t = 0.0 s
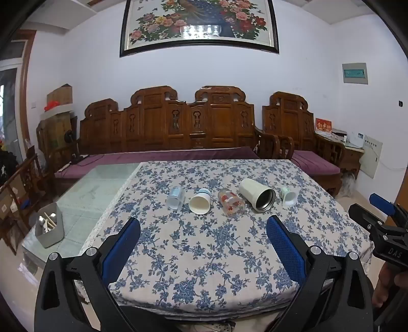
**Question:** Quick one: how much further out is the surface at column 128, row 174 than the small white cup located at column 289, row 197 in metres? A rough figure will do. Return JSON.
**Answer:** {"result_m": 0.27}

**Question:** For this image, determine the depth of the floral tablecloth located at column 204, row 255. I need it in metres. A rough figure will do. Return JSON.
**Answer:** {"result_m": 0.37}

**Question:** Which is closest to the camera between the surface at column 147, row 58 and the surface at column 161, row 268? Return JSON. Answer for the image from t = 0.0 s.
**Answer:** {"result": "surface at column 161, row 268"}

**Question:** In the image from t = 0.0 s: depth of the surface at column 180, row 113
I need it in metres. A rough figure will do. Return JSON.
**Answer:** {"result_m": 1.51}

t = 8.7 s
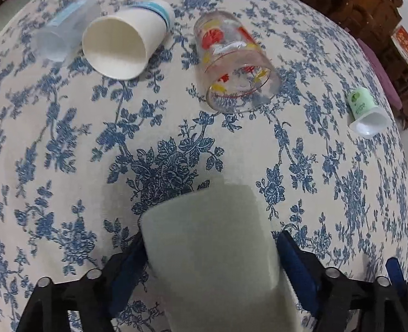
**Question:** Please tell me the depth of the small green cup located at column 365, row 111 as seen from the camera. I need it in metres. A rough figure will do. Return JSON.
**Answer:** {"result_m": 0.20}

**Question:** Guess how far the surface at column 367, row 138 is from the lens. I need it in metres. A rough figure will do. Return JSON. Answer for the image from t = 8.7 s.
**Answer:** {"result_m": 0.24}

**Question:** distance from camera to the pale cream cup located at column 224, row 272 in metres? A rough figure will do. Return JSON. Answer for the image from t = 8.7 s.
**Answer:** {"result_m": 0.08}

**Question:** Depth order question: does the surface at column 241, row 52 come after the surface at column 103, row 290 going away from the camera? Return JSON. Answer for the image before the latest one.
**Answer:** {"result": true}

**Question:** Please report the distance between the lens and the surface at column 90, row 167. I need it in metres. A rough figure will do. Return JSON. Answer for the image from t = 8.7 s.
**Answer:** {"result_m": 0.14}

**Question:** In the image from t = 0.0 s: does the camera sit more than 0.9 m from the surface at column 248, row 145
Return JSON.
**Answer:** {"result": true}

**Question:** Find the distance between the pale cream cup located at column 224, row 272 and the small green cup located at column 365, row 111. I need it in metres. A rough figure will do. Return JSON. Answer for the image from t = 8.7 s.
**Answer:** {"result_m": 0.29}

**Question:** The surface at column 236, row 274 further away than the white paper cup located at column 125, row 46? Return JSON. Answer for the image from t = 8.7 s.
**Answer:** {"result": false}

